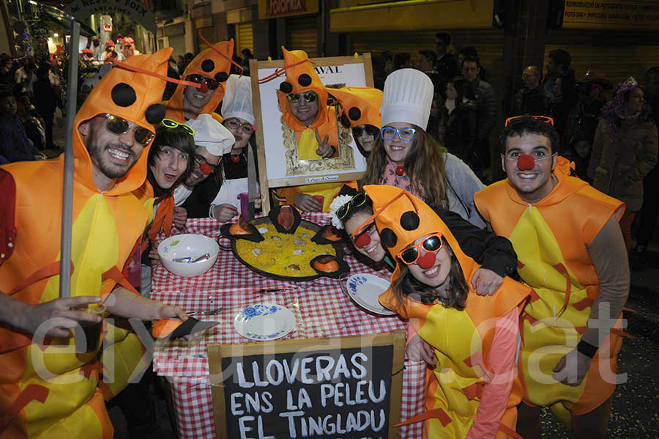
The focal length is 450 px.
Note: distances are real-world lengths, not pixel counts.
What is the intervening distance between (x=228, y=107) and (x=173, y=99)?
1.97 ft

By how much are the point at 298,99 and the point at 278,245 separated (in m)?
1.29

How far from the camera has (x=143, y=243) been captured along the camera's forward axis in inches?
106

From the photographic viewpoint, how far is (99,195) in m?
2.05

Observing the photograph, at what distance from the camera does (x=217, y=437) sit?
1.85m

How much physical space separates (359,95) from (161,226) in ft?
5.46

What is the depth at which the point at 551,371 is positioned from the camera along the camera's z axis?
7.89ft

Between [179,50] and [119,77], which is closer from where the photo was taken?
[119,77]

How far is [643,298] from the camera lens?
4.66 m

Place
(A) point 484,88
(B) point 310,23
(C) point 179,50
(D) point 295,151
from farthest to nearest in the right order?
(C) point 179,50 → (B) point 310,23 → (A) point 484,88 → (D) point 295,151

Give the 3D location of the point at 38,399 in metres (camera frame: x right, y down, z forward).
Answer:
(-1.22, 0.75, 1.89)

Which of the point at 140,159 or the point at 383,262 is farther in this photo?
the point at 383,262

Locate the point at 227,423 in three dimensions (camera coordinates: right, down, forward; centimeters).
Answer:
(-42, 83, 184)

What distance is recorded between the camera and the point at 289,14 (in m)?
14.8

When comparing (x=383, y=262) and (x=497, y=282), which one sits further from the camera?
(x=383, y=262)

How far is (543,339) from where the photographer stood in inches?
94.1

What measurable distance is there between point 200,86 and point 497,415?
2019 millimetres

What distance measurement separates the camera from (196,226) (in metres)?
2.97

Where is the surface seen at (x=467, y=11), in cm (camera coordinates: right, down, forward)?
(260, -391, 849)

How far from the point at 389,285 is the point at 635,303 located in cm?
358

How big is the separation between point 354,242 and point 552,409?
1.60m

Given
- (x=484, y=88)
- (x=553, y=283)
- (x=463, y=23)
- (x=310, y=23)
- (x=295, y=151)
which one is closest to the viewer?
(x=553, y=283)

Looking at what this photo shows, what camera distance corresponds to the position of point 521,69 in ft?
27.0
